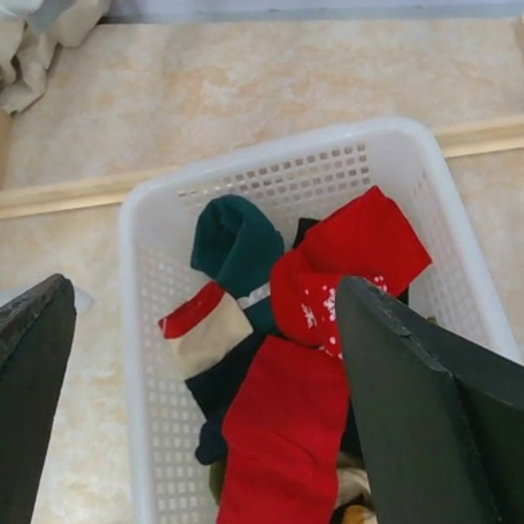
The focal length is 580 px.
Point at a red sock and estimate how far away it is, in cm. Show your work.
Location: (283, 424)
Endpoints: (222, 427), (340, 441)
Apparent span = sqrt((340 - 222)**2 + (441 - 427)**2) = 119 px
Actual span ~ 8.0 cm
Depth = focal length * actual span / apparent span = 580 * 8.0 / 119 = 39.0 cm
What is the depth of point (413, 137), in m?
0.450
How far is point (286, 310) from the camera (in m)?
0.474
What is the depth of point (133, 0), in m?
0.744
